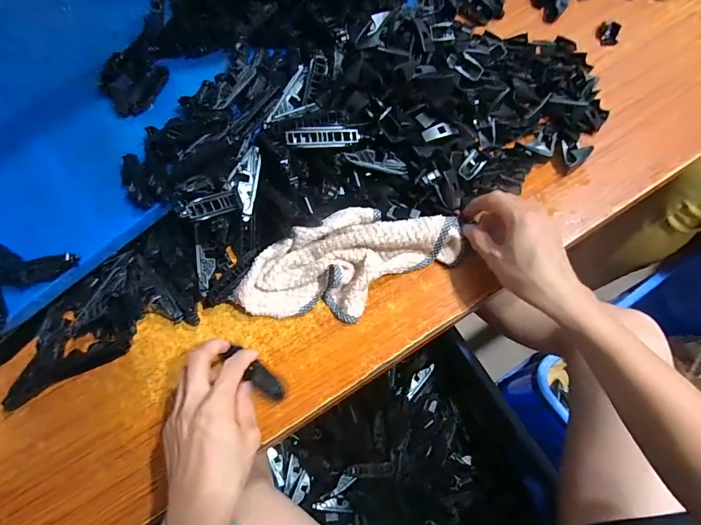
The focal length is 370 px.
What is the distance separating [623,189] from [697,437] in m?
0.25

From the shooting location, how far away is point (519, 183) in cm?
40.6

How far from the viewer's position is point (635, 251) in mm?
621

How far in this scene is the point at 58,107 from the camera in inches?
20.59

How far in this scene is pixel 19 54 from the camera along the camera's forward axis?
482 millimetres

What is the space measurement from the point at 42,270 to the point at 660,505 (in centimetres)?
61.9

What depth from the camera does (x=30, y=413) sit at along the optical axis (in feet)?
1.15

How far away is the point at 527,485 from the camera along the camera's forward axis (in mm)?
538

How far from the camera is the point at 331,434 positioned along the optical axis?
625mm

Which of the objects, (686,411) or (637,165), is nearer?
(686,411)

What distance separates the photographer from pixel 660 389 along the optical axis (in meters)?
0.28

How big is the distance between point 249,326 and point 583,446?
399 millimetres

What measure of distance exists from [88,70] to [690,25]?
2.656ft

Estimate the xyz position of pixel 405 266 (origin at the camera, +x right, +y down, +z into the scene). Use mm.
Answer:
(55, 4, 372)

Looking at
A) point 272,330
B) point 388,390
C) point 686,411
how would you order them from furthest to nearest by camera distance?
1. point 388,390
2. point 272,330
3. point 686,411

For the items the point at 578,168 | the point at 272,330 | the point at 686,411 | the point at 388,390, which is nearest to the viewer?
the point at 686,411

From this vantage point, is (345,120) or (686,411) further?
(345,120)

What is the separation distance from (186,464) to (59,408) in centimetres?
16.9

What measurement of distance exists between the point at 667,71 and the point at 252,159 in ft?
1.66

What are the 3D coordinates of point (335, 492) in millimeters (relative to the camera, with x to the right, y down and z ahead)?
(-24, 367, 595)

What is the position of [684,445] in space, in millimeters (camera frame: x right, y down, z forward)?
(239, 131, 267)

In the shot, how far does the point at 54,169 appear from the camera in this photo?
456 mm

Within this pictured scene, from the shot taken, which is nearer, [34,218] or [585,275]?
[34,218]
